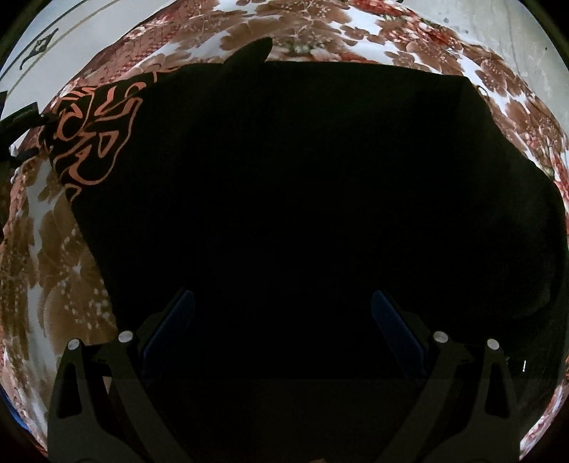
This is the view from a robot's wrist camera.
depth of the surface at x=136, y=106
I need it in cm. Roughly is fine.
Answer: 17 centimeters.
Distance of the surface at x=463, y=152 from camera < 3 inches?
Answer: No.
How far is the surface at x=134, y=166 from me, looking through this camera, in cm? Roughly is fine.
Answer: 14 centimeters.
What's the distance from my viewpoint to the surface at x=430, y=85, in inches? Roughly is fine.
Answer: 6 inches.
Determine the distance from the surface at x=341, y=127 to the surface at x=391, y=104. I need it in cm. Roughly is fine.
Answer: 7 centimeters.
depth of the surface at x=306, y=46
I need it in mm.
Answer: 219 millimeters.
